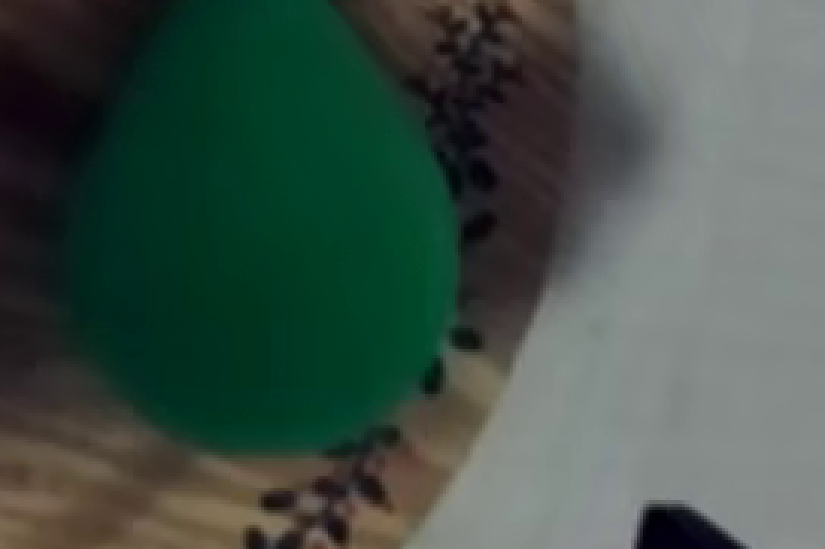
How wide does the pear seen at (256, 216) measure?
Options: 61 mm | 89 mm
61 mm
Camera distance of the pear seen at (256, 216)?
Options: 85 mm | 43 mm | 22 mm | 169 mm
169 mm
